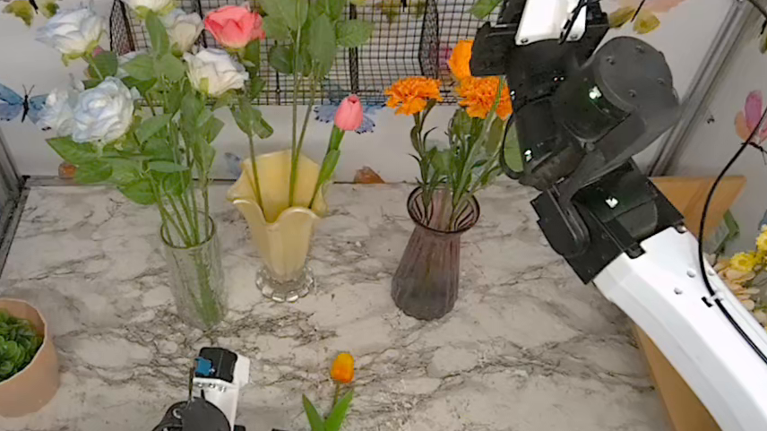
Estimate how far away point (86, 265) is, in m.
1.12
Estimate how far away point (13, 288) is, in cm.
108.7
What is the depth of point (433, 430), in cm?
93.6
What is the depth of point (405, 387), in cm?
97.9
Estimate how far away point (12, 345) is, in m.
0.89
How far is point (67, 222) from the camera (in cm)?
118.2
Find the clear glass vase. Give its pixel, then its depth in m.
(196, 278), 0.978 m
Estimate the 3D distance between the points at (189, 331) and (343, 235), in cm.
31.3
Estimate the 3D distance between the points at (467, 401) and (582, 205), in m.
0.52
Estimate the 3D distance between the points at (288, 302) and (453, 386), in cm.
28.1
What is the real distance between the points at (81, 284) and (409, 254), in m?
0.53
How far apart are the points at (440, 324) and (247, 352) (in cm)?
29.9
